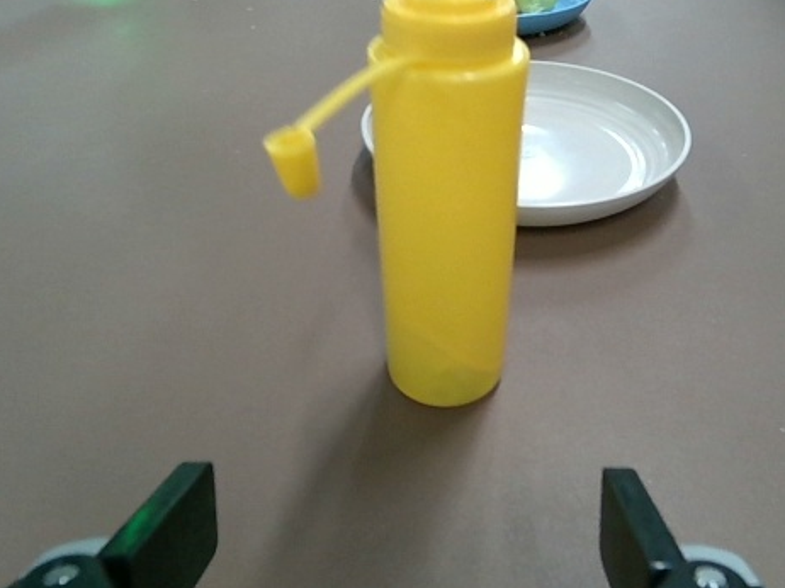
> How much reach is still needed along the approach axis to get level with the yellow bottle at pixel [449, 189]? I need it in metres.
Roughly 0.04 m.
